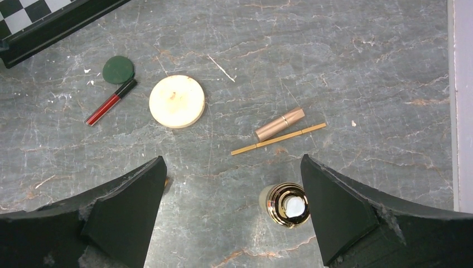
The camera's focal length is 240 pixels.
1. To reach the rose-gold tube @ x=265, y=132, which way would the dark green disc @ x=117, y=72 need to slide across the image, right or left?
right
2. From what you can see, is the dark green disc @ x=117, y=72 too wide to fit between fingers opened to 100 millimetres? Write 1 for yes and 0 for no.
0
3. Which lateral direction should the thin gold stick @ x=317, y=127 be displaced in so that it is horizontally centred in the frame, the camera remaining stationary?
left
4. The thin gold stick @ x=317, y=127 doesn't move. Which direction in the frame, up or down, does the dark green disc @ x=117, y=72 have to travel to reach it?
down
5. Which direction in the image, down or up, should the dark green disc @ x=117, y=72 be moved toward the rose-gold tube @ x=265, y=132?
down
